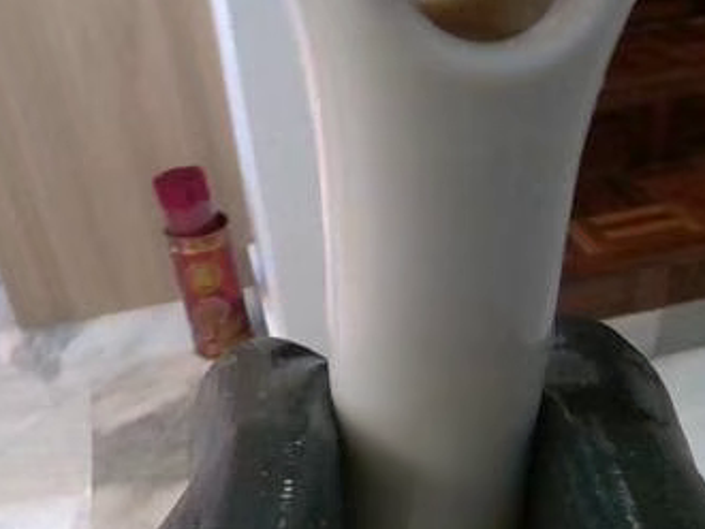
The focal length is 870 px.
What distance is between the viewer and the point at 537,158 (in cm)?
6.8

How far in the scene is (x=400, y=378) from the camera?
7.4 cm

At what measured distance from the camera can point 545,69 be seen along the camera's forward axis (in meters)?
0.064

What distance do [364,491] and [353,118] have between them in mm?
36

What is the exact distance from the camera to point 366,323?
73 millimetres

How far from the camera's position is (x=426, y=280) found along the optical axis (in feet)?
0.227

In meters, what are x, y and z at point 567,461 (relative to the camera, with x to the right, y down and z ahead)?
(0.018, 0.016, 0.071)

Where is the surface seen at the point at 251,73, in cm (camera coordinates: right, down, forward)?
(-11.2, -21.2, 99.2)

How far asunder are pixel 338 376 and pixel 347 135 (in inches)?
0.96

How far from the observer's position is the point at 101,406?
1358 millimetres

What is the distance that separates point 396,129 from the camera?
0.064 m

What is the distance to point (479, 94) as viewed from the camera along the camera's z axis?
0.061 m

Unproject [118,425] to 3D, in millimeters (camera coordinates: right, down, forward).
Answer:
(-354, 245, 1315)

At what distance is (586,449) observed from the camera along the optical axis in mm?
71
